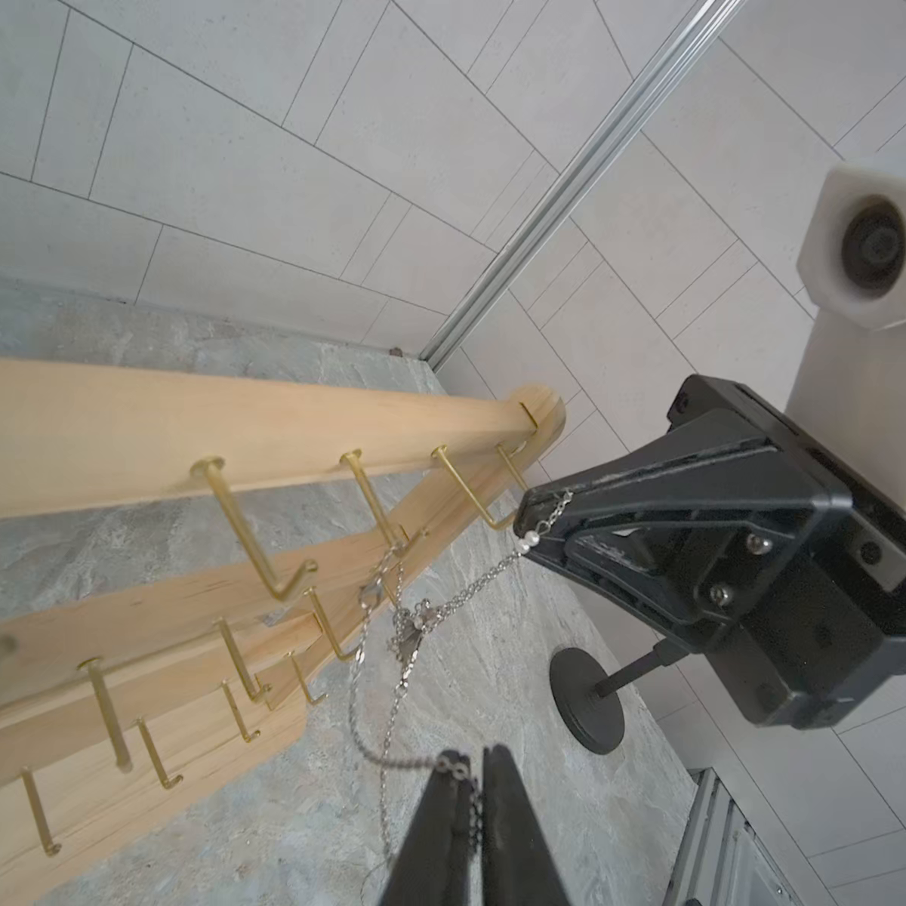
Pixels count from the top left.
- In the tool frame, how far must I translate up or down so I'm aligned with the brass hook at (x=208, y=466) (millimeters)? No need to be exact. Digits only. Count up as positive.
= 44
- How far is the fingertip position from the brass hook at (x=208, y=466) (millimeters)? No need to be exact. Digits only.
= 75
